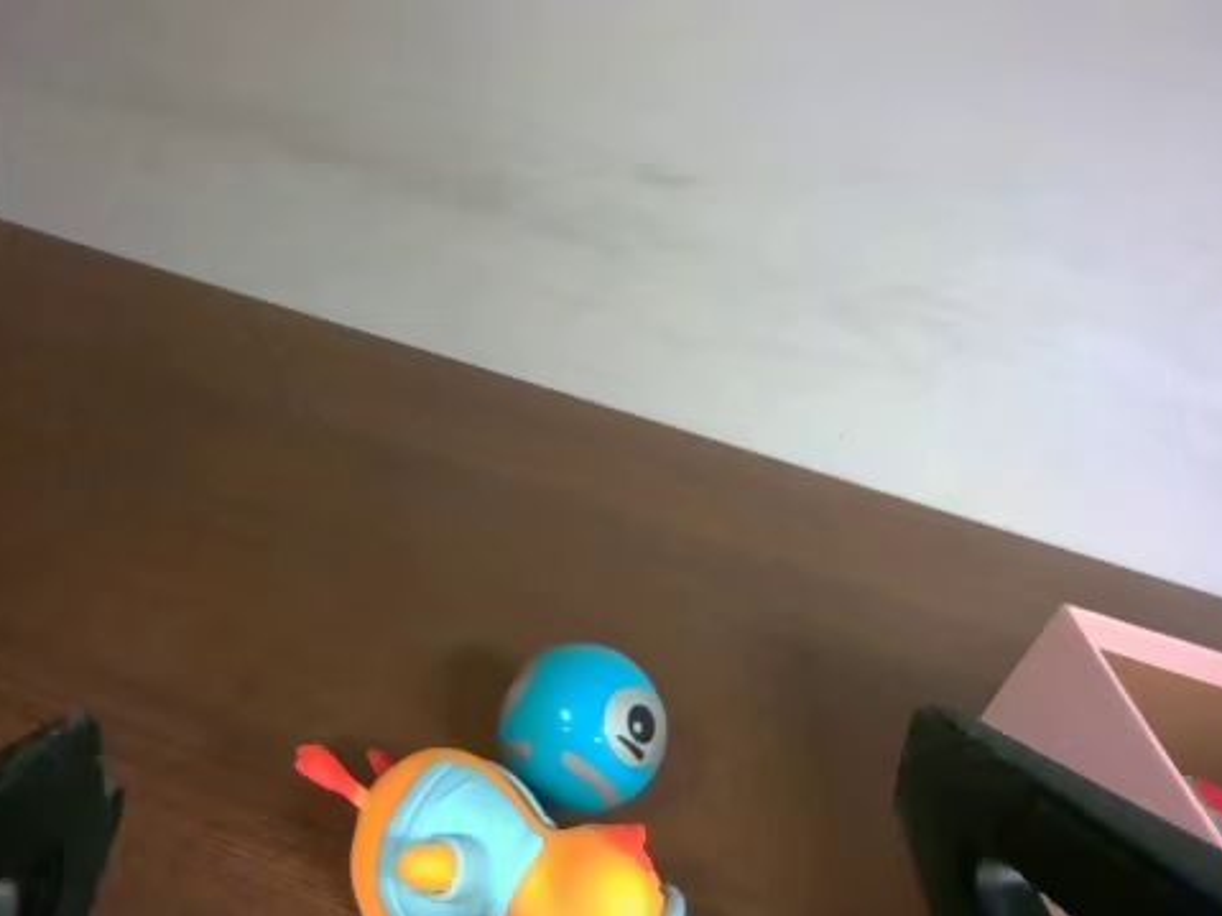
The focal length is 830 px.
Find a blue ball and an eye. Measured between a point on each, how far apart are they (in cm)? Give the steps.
Blue ball: at (582, 713), depth: about 27.6 cm
Eye: at (633, 715), depth: about 27.8 cm
Difference across the image: about 1.7 cm
Depth difference = 27.8 - 27.6 = 0.2 cm
Straight-line distance = sqrt(difference across the image^2 + depth difference^2) = sqrt(1.7^2 + 0.2^2) = 1.7 cm
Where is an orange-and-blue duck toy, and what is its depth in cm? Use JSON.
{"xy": [465, 856], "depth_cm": 22.2}
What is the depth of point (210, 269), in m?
0.653
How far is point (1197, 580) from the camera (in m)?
0.596
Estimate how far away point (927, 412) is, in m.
0.585
